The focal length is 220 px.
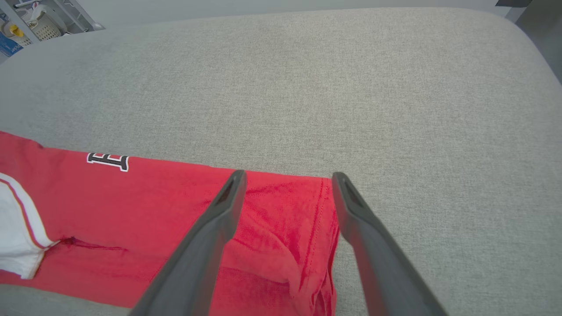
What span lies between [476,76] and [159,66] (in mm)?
407

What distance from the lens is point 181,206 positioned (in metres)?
0.20

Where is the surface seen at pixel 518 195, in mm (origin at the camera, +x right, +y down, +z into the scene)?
(214, 35, 183)

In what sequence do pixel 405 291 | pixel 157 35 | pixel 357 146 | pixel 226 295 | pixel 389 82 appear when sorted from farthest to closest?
1. pixel 157 35
2. pixel 389 82
3. pixel 357 146
4. pixel 226 295
5. pixel 405 291

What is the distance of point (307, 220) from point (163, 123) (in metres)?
0.20

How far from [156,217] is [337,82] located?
0.24 m

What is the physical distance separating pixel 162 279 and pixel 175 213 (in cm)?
16.3

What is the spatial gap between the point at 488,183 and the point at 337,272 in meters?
0.16

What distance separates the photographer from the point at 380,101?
0.24m

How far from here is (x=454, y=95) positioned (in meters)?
0.23

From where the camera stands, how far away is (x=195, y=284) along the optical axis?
2.32 inches

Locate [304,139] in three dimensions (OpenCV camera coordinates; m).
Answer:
(0.026, -0.018, 0.227)

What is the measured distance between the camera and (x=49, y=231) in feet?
0.66

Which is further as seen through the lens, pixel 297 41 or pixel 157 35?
pixel 157 35

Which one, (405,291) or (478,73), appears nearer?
(405,291)

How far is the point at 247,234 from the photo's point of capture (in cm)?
18.6

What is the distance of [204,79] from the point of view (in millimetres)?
278

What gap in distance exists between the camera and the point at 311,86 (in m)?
0.26

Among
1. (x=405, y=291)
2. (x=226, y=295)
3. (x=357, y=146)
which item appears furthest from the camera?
(x=357, y=146)

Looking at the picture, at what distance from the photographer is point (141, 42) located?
1.141ft

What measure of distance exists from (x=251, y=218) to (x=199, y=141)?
0.11 m

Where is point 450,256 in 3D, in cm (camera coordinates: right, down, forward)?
(14.0, 8.2, 17.3)

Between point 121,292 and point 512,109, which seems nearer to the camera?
point 121,292
